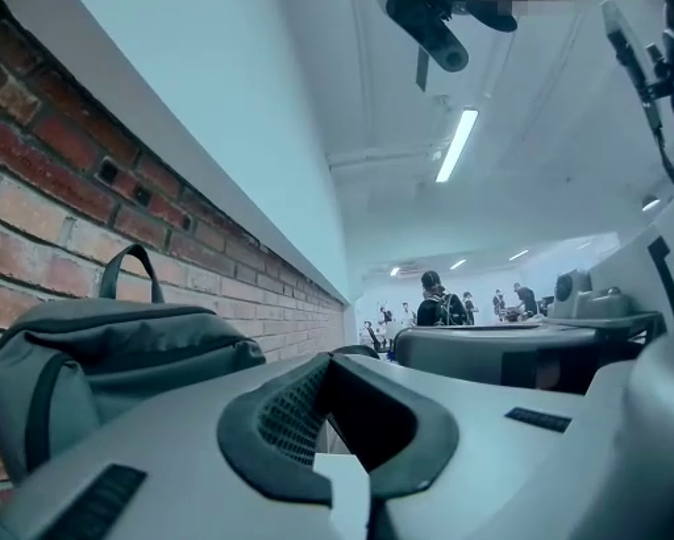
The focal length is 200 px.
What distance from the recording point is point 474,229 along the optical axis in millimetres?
2851

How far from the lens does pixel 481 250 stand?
282.5 centimetres

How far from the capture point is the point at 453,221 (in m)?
2.962

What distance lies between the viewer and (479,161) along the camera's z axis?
239.3 cm

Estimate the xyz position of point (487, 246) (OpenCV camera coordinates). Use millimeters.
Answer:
(2402, -337, 2747)

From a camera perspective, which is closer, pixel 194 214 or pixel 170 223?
pixel 170 223

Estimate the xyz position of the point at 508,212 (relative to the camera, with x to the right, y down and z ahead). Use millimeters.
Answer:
(2923, -925, 2711)

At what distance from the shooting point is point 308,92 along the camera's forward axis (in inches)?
50.13

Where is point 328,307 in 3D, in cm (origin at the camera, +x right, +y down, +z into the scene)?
(-8.4, 37.7, 197.9)

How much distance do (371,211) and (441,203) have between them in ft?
3.955

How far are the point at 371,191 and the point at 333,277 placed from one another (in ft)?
6.444

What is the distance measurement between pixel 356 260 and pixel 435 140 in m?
2.070

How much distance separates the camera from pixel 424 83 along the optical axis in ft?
3.838

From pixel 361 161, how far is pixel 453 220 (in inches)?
76.32

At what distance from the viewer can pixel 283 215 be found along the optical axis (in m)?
0.606

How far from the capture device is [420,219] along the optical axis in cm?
311.1

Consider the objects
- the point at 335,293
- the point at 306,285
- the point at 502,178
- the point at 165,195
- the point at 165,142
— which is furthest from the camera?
the point at 502,178

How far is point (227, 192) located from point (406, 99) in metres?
2.202

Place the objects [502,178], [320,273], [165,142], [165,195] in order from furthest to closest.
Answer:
[502,178] → [320,273] → [165,195] → [165,142]

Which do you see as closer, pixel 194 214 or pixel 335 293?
pixel 194 214

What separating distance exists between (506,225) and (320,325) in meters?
3.353

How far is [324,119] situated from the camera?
175.8cm

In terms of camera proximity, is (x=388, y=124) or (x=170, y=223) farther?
(x=388, y=124)
